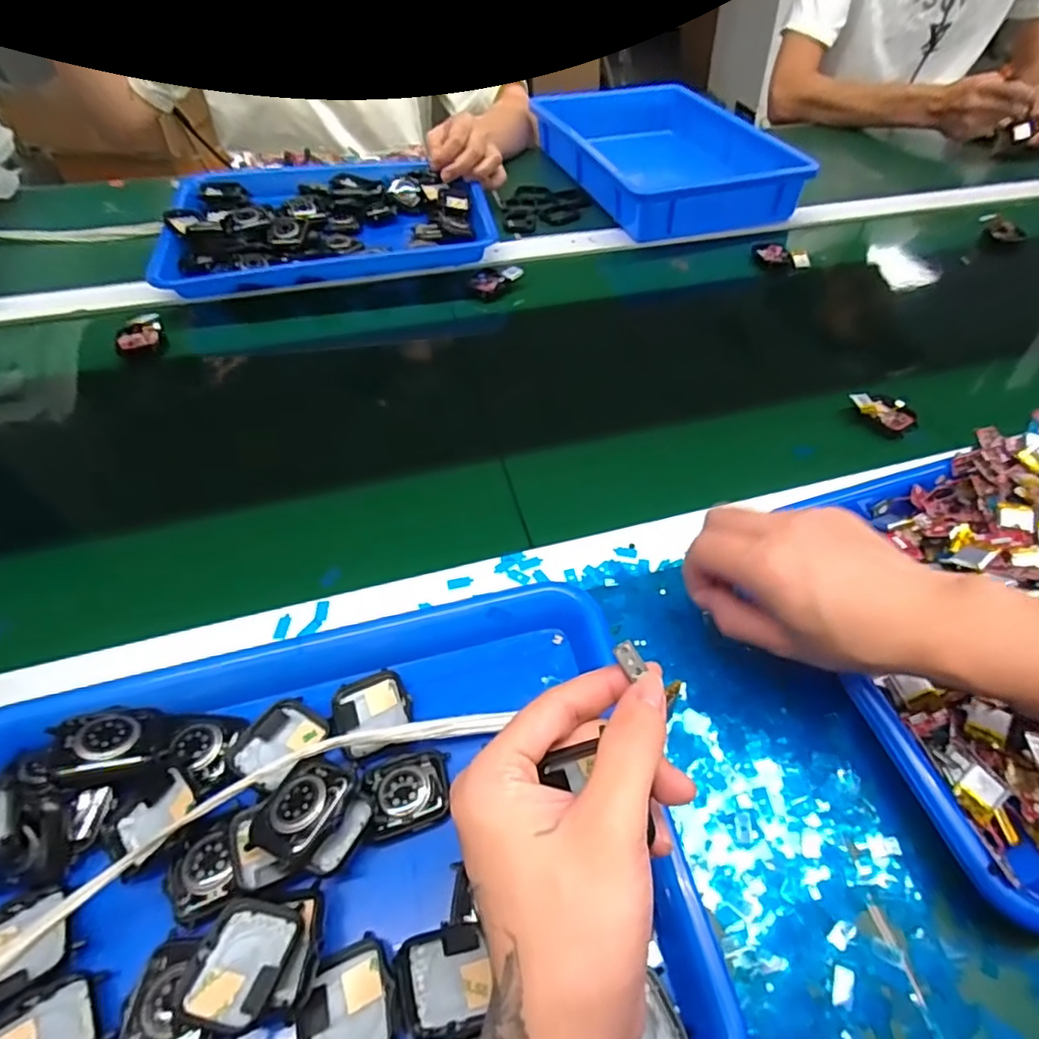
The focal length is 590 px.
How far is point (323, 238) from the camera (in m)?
0.641
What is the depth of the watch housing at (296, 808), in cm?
27.9
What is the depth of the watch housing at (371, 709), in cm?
32.2
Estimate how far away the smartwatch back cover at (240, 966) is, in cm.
24.7
